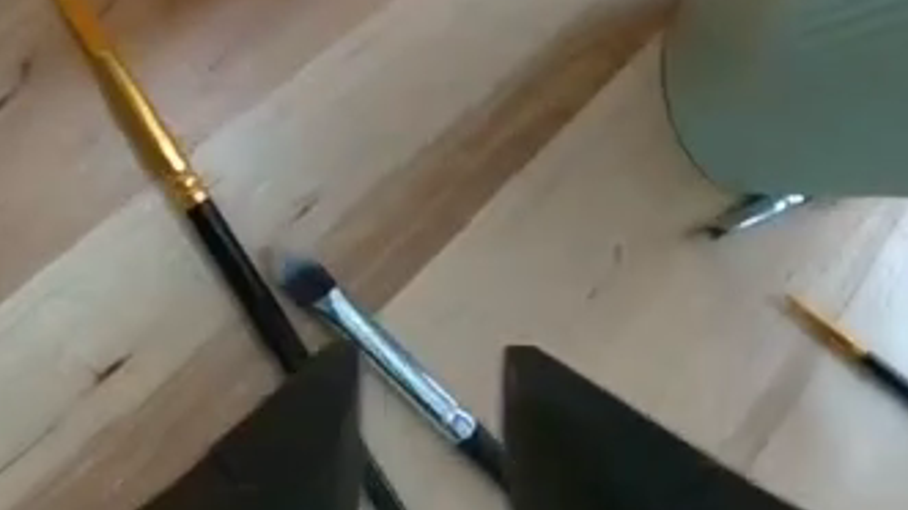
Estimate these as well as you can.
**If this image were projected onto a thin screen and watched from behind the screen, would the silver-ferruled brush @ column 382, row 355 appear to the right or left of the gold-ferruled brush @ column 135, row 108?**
left

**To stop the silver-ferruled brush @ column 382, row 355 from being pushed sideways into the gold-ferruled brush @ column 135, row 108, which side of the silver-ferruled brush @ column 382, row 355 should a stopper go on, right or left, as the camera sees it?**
left

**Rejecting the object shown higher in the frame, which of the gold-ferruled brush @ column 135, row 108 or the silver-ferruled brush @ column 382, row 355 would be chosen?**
the silver-ferruled brush

